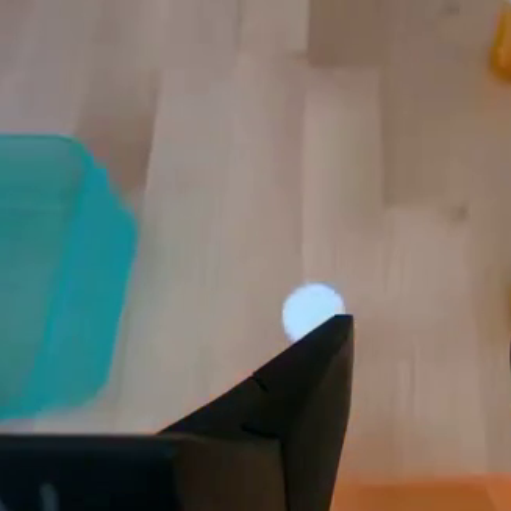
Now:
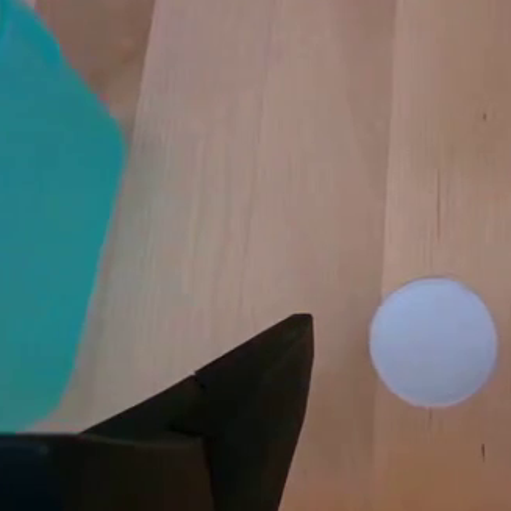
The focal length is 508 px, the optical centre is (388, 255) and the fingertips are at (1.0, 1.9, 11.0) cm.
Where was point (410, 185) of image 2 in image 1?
[316, 242]
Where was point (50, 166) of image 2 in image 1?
[102, 246]
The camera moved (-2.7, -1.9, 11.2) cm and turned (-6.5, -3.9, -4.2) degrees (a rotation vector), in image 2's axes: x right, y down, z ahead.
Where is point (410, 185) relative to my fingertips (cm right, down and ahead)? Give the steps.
Same point in image 1: (316, 242)
Lens distortion: small
With the camera's turn undone = (316, 242) rotated by (6.5, 3.9, 4.2) degrees = (354, 180)
Parallax in x = 354 − 410 = -56 px
Pixels from centre = 354 − 388 = -34 px
Depth = (focal length × move right − pixels from centre × move ahead) / parallax = (508 × (-2.7) − (-34) × 11.2) / (-56) = (-1371.6 − (-380.8)) / (-56) = -990.8 / (-56) = 17.7 cm
Right of the camera = (x − centre x) × depth / focal length = (410 − 388) × 17.7 / 508 = 0.8 cm
Down from the camera = (y − centre y) × depth / focal length = (185 − 255) × 17.7 / 508 = -2.4 cm
From the fingertips = (right, down, depth) − fingertips = (0.8, -2.4, 17.7) − (1.0, 1.9, 11.0) = (-0.2, -4.3, 6.7) cm
Between the fingers? no
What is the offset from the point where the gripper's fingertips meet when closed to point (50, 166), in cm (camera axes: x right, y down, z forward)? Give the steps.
Same point in image 1: (102, 246)
Lens distortion: small
With the camera's turn undone = (102, 246) rotated by (6.5, 3.9, 4.2) degrees = (147, 170)
Parallax in x = 147 − 50 = 97 px
Pixels from centre = 147 − 388 = -241 px
Depth = (focal length × move right − pixels from centre × move ahead) / parallax = (508 × (-2.7) − (-241) × 11.2) / 97 = (-1371.6 − (-2699.2)) / 97 = 1327.6 / 97 = 13.7 cm
Right of the camera = (x − centre x) × depth / focal length = (50 − 388) × 13.7 / 508 = -9.1 cm
Down from the camera = (y − centre y) × depth / focal length = (166 − 255) × 13.7 / 508 = -2.4 cm
From the fingertips = (right, down, depth) − fingertips = (-9.1, -2.4, 13.7) − (1.0, 1.9, 11.0) = (-10.1, -4.3, 2.7) cm
Between the fingers? no
